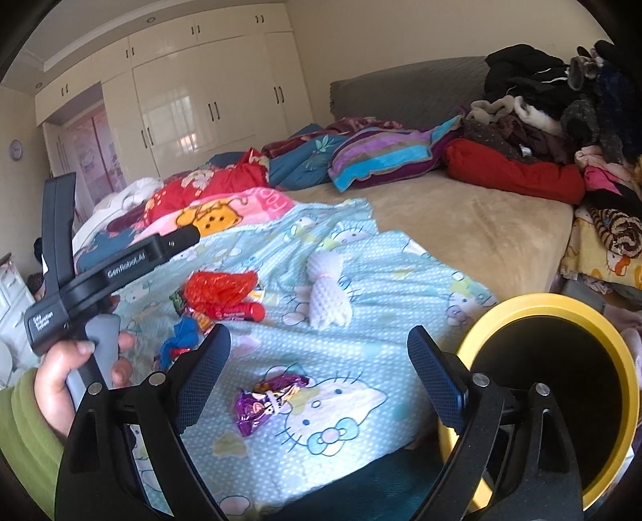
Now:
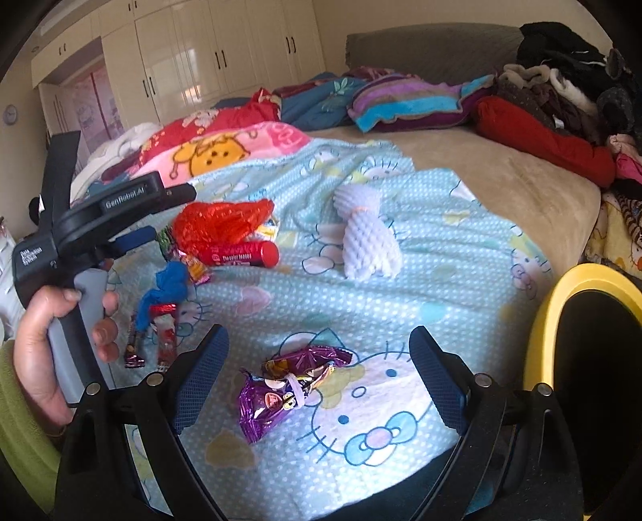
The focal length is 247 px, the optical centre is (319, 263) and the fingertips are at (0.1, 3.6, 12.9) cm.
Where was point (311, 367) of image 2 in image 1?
[282, 387]
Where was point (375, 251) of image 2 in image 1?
[329, 309]
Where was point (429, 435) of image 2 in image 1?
[370, 435]
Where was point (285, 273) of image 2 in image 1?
[268, 326]
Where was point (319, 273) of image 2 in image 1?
[293, 325]
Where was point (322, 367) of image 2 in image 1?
[289, 386]
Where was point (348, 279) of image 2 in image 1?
[313, 329]
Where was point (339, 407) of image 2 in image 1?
[303, 414]
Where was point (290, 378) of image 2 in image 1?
[269, 393]
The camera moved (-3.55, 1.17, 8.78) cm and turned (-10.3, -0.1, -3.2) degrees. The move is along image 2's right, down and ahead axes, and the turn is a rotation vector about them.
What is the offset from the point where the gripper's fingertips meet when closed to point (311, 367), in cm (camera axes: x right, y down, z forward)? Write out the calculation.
Same point in image 1: (282, 387)
Lens distortion: too large to triangulate
Depth ≈ 14.9 cm
Right of the camera ≈ -0.5 cm
Down from the camera ≈ 6.8 cm
From the fingertips = (right, down, depth) − fingertips = (-0.5, 6.8, 14.9) − (0.1, 3.6, 12.9) = (-0.6, 3.2, 2.0) cm
If I closed now, would that point be between the fingertips? no
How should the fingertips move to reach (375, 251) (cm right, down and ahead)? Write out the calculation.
Same point in image 1: (329, 309)
Lens distortion: small
With the camera's turn undone = (329, 309) rotated by (10.3, 0.1, 3.2) degrees = (328, 265)
Parallax in x = 328 − 375 = -47 px
Pixels from centre = 328 − 319 = 9 px
Depth = (focal length × move right − pixels from centre × move ahead) / parallax = (247 × (-3.55) − 9 × 8.78) / (-47) = (-876.85 − 79.02) / (-47) = -955.87 / (-47) = 20.3 cm
Right of the camera = (x − centre x) × depth / focal length = (375 − 319) × 20.3 / 247 = 4.6 cm
Down from the camera = (y − centre y) × depth / focal length = (251 − 263) × 20.3 / 247 = -1.0 cm
From the fingertips = (right, down, depth) − fingertips = (4.6, -1.0, 20.3) − (0.1, 3.6, 12.9) = (4.5, -4.6, 7.4) cm
If I closed now, would that point be between the fingertips? no
